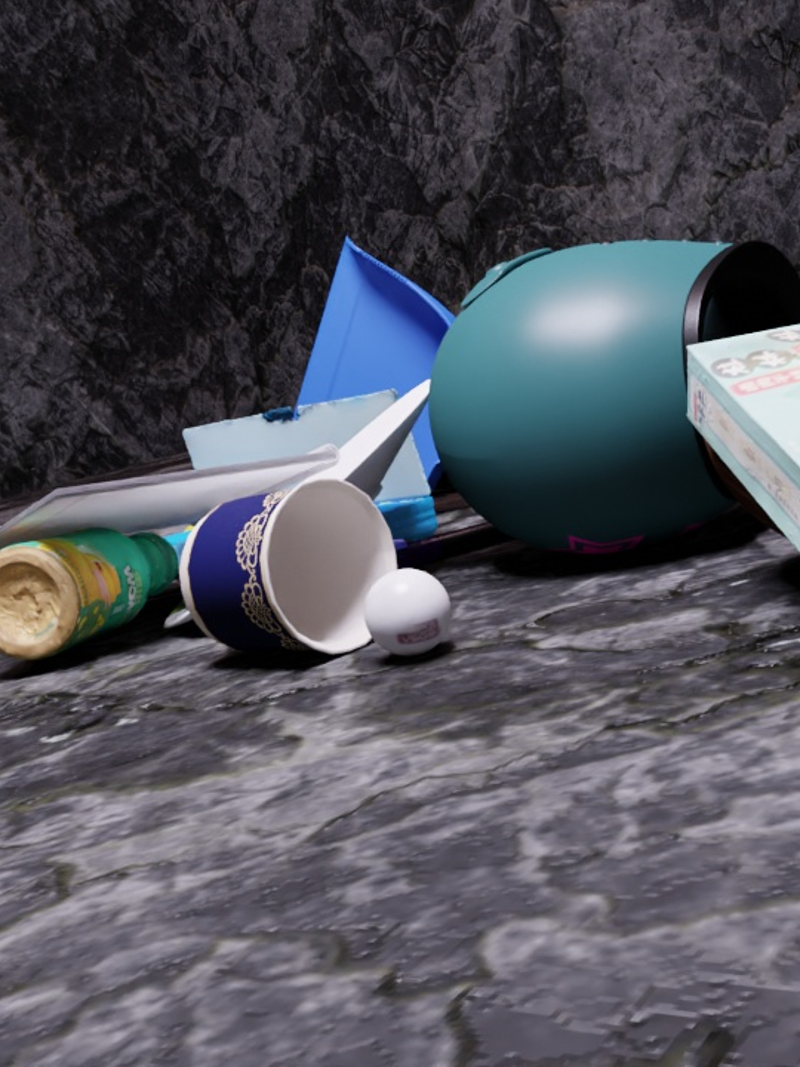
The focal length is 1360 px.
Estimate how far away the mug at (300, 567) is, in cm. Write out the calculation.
Endpoints: (178, 566), (397, 566)
Real span: about 11.3 cm
Span in the image = 397 - 178 = 219 px
Depth = focal length * real span / span in the image = 1360 * 11.3 / 219 = 70.2 cm
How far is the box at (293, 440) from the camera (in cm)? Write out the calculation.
Endpoints: (183, 438), (397, 400)
Real span: about 16.5 cm
Span in the image = sqrt((397 - 183)^2 + (438 - 400)^2) = 217 px
Depth = focal length * real span / span in the image = 1360 * 16.5 / 217 = 103.4 cm
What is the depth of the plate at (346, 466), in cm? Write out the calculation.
Endpoints: (165, 628), (428, 383)
Real span: about 22.8 cm
Span in the image = sqrt((428 - 165)^2 + (628 - 383)^2) = 359 px
Depth = focal length * real span / span in the image = 1360 * 22.8 / 359 = 86.4 cm
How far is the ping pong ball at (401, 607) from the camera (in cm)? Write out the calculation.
Endpoints: (407, 568), (407, 657)
Real span: about 4.1 cm
Span in the image = 657 - 568 = 89 px
Depth = focal length * real span / span in the image = 1360 * 4.1 / 89 = 62.7 cm
